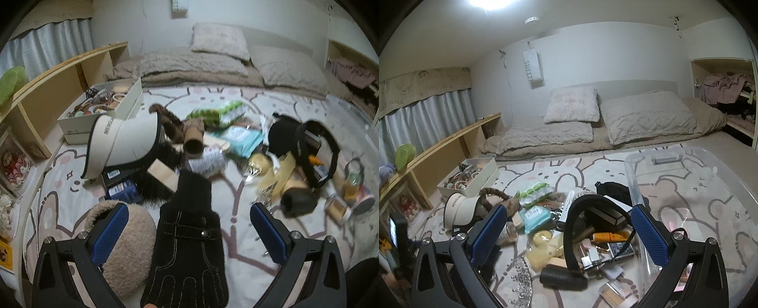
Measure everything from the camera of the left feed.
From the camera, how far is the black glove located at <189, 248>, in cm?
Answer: 19.3
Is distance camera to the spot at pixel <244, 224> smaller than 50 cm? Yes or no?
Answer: Yes.
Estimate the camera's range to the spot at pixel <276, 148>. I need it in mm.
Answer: 359
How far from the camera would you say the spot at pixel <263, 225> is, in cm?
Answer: 8.4
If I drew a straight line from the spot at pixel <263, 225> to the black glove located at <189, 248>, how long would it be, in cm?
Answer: 14.7
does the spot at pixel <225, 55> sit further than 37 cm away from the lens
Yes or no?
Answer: Yes.
